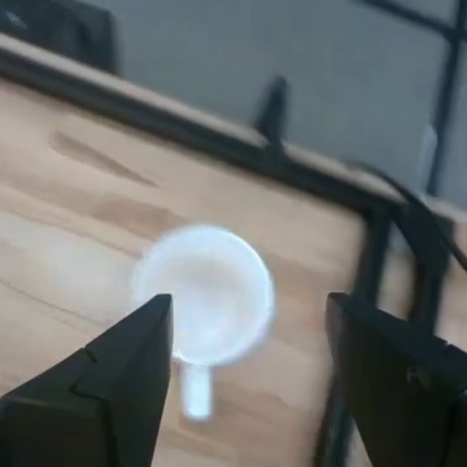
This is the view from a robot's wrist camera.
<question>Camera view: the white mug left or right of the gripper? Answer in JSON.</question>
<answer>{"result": "left"}</answer>
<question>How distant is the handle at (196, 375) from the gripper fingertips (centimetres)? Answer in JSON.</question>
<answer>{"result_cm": 24.6}</answer>
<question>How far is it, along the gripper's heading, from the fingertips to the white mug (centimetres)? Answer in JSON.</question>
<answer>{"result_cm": 17.0}</answer>
